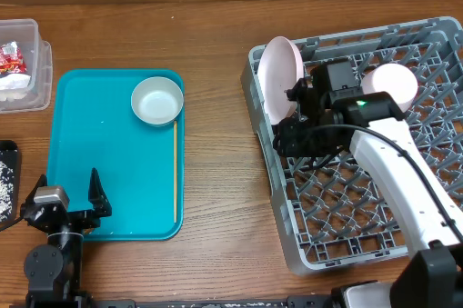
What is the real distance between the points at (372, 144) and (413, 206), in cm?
9.3
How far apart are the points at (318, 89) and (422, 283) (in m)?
0.321
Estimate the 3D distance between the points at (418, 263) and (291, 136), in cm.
33.2
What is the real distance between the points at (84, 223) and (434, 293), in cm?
51.5
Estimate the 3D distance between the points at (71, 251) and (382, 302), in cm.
46.7
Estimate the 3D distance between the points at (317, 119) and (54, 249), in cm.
44.9
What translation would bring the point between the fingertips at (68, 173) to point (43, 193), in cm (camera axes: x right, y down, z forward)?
-4.7, 3.8, 0.1
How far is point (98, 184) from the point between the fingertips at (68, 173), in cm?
6.2
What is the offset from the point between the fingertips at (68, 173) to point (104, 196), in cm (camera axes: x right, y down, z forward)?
6.8, 4.1, -1.6
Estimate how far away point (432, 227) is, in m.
0.431
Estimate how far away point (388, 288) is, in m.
0.537
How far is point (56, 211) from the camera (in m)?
0.693
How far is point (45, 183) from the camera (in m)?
0.762
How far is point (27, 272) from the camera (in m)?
0.584
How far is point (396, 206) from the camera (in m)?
0.486
